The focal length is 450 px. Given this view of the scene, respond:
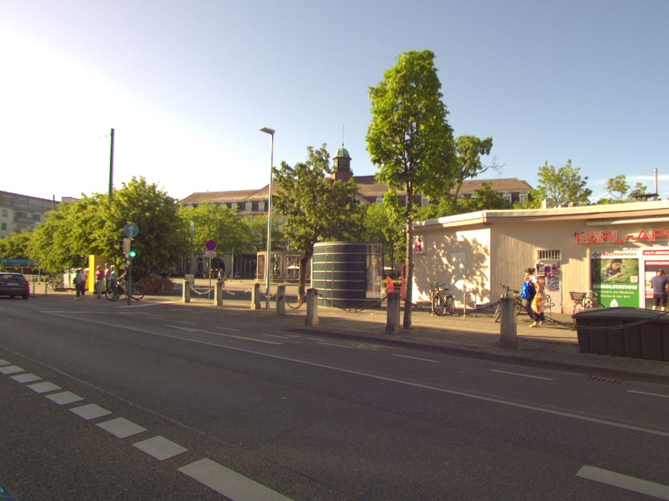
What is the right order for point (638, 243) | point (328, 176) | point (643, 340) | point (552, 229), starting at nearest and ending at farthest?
point (643, 340)
point (638, 243)
point (552, 229)
point (328, 176)

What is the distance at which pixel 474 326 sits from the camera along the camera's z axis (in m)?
13.4

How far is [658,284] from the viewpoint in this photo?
596 inches

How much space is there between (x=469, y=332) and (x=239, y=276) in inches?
2622

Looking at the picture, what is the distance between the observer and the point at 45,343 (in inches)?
360

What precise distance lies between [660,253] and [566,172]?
1967 centimetres

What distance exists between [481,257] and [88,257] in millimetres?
26601

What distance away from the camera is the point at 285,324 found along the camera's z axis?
14442 millimetres

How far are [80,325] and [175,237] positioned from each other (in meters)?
17.8

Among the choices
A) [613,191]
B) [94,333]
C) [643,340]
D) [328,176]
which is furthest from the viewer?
[613,191]

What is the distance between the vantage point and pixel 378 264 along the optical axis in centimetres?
1853

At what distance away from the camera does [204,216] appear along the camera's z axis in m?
80.4

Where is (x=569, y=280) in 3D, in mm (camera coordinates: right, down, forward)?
(9062, 1134, 17251)

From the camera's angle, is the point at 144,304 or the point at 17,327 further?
the point at 144,304

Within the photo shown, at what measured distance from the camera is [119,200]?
29.7 metres

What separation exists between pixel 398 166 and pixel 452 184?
208 centimetres

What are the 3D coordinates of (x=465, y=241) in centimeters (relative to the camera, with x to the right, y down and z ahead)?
(579, -39, 1985)

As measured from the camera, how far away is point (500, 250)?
1842 centimetres

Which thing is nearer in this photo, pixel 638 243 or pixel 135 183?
pixel 638 243

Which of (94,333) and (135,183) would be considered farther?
(135,183)

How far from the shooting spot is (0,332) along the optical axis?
1080 centimetres

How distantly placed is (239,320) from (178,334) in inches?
178

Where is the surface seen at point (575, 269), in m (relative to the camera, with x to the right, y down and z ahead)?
(9.25, 0.72, 17.15)
